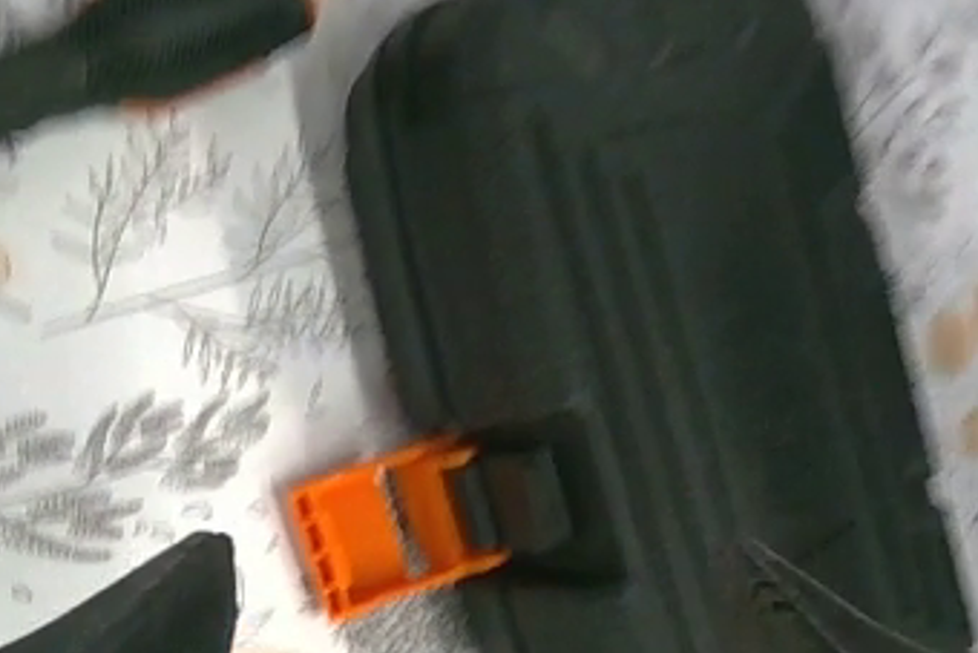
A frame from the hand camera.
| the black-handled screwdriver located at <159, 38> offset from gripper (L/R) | left: 7.0 cm |
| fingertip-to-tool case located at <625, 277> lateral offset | right: 3.5 cm |
